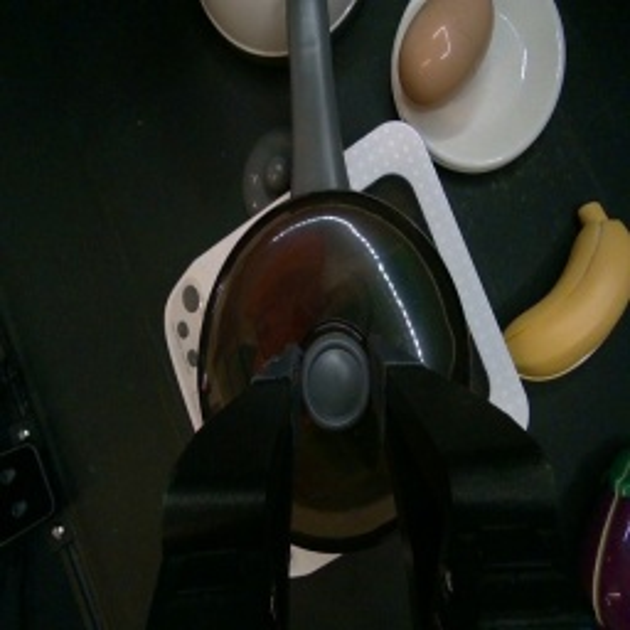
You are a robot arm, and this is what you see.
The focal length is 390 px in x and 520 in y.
Checking: how far is point 458,35 from my camera right now? Answer in centimeters. A rough figure will do. Reply in plain English.
About 22 cm.
What is the depth value of point 345,609? Answer in centimeters. A rough figure will do. Reply in plain English.
It's about 25 cm away.
Which is at less depth: point 25,365 or point 554,291? Reply in plain English.
Going with point 554,291.
Not the pixel distance, the real one: how far is point 604,180 from point 25,365? Answer in centimeters. A rough figure will do. Reply in plain English.
Just about 41 cm.
how far away is point 508,394 from the camera in this shot
Answer in centimeters. A rough figure will do. Reply in plain English.
It's about 20 cm away.
What's the range from the camera to point 604,180? Answer in centimeters. A rough figure will do. Reply in plain English.
That's 24 cm.
what depth is point 490,289 at
Answer in centimeters. A rough figure will do. Reply in plain English.
It's 24 cm away.
